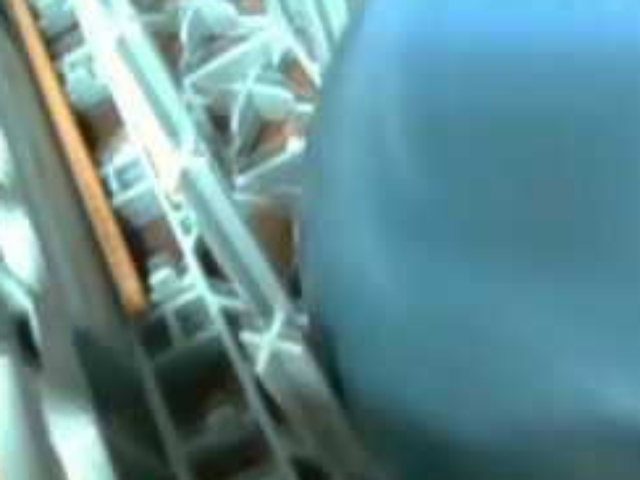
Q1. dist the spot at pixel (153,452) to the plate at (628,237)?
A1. The estimated distance from the plate at (628,237) to the spot at pixel (153,452) is 5.3 inches.

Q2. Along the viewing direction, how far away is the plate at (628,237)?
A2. Seen from the camera, the plate at (628,237) lies at a depth of 5.8 inches.

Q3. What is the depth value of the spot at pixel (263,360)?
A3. From the viewpoint of this photo, the spot at pixel (263,360) is 6.2 inches away.

